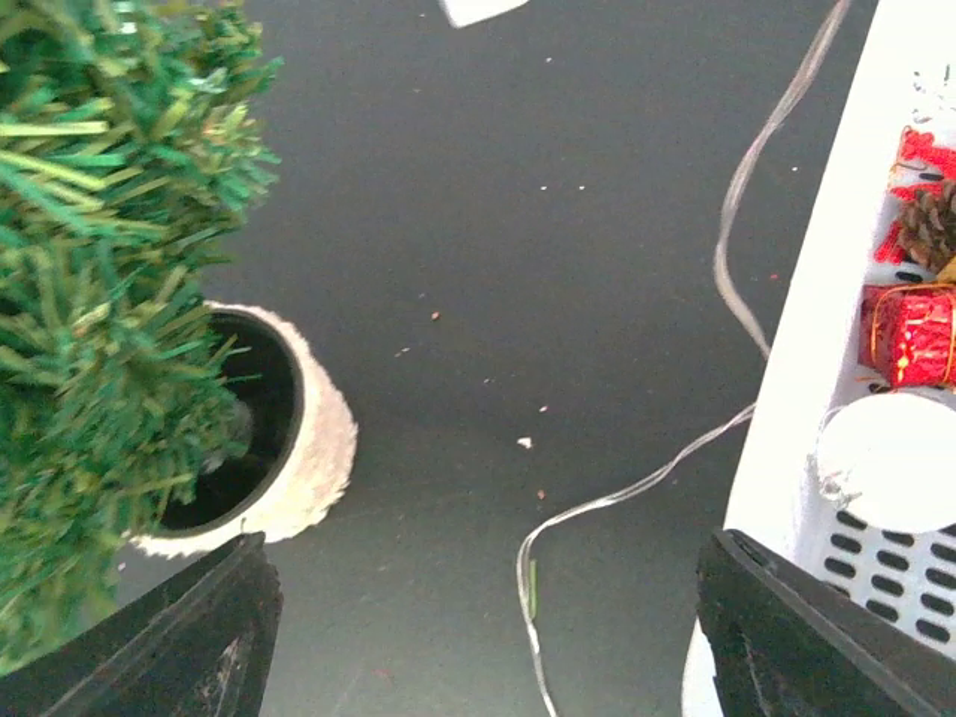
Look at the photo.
Rotate the picture 90 degrees anticlockwise: which edge, top or bottom, is the white ball now closer to? Return JSON.
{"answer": "top"}
If the white ball were pushed a little toward the right edge of the frame, would it get farther from the centre? Return JSON.
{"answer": "yes"}
In photo terms, if a rope tied to the red gift box at (907, 320) is pulled rightwards, does the red gift box at (907, 320) move away from the centre or toward the centre? Return JSON.
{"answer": "away from the centre"}
To blur out the part of the white basket at (901, 575) for privacy, which half of the image can stay sharp, left or right? Return JSON.
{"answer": "left"}
